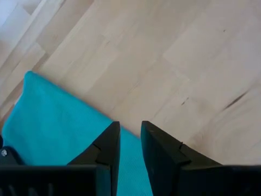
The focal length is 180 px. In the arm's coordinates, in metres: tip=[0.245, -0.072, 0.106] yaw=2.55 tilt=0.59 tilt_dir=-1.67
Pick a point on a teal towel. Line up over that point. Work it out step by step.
Teal towel: at (53, 133)
Spot straight below the gripper: (148, 129)
Offset right in the image ≈ -0.140 m
Offset up in the image ≈ -0.006 m
Image right, in the arm's axes = (cos(yaw), sin(yaw)) = (cos(2.55), sin(2.55)) = (-0.830, 0.558)
Image up, in the arm's axes = (-sin(yaw), cos(yaw)) = (-0.558, -0.830)
Move = offset right × image right + offset up × image up = -0.140 × (-0.830, 0.558) + (-0.006) × (-0.558, -0.830) = (0.120, -0.073) m
Target = tip + move = (0.245, -0.072) + (0.120, -0.073) = (0.365, -0.145) m
Distance to move = √(0.120² + (-0.073)²) = 0.140 m
Lined up before moving (within 0.02 m)? 0.140 ≥ 0.02, so no
